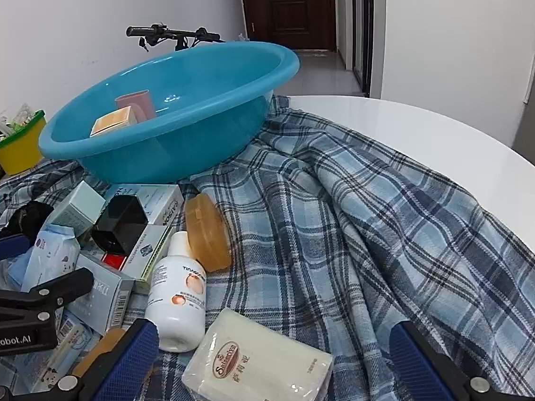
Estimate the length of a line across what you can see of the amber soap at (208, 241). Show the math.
Actual span ≈ 6.3 cm
Endpoints: (199, 193), (214, 271)
Span in the image = √((214 - 199)² + (271 - 193)²) = 79 px
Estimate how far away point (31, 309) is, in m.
0.119
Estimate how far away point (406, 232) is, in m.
0.215
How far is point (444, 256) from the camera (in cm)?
19.3
